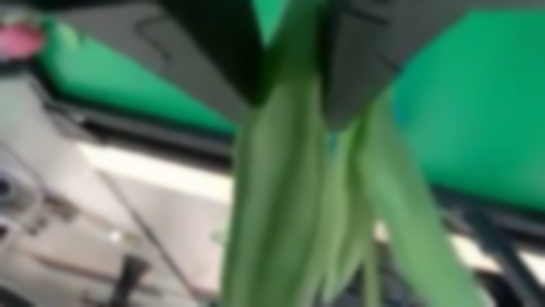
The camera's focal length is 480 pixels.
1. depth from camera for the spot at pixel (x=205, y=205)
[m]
~2.937 m.
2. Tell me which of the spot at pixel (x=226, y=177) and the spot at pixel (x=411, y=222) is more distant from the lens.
The spot at pixel (x=226, y=177).
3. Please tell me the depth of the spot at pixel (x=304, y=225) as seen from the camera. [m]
~0.088 m.
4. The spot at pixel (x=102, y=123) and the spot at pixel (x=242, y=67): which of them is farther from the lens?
The spot at pixel (x=102, y=123).
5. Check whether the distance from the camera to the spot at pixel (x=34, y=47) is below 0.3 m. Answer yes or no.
No.
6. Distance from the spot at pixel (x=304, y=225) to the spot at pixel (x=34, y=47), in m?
~0.498 m.
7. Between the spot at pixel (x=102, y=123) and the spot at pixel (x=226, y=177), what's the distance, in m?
~0.159 m.
